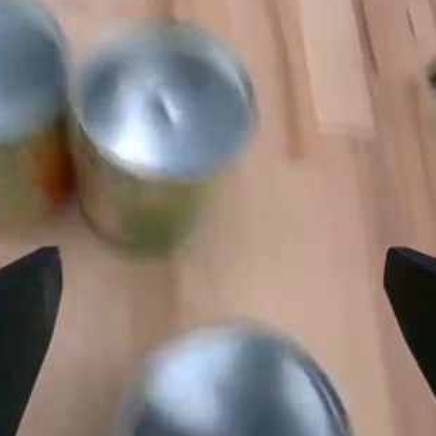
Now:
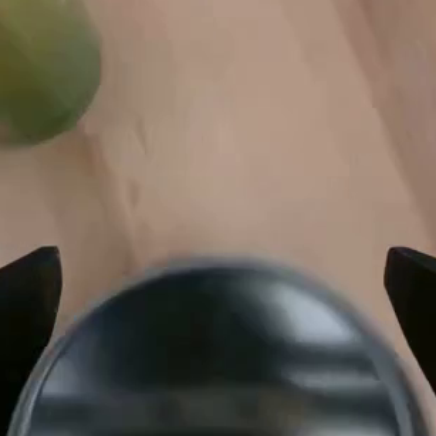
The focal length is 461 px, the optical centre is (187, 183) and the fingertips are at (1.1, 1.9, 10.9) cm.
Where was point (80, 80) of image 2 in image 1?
[187, 226]
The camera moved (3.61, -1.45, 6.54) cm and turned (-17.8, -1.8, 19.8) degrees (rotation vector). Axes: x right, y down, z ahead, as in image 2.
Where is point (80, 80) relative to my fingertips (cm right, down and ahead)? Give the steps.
Same point in image 1: (187, 226)
Lens distortion: small
With the camera's turn undone = (187, 226) rotated by (17.8, 1.8, -19.8) degrees = (191, 79)
Parallax in x = 191 − 80 = 111 px
Pixels from centre = 191 − 187 = 4 px
Depth = (focal length × move right − pixels from centre × move ahead) ÷ parallax = (461 × 3.61 − 4 × 6.54) ÷ 111 = (1664.21 − 26.16) ÷ 111 = 1638.05 ÷ 111 = 14.8 cm
Right of the camera = (x − centre x) × depth ÷ focal length = (80 − 187) × 14.8 ÷ 461 = -3.4 cm
Down from the camera = (y − centre y) × depth ÷ focal length = (80 − 183) × 14.8 ÷ 461 = -3.3 cm
From the fingertips = (right, down, depth) − fingertips = (-3.4, -3.3, 14.8) − (1.1, 1.9, 10.9) = (-4.5, -5.2, 3.9) cm
Between the fingers? no
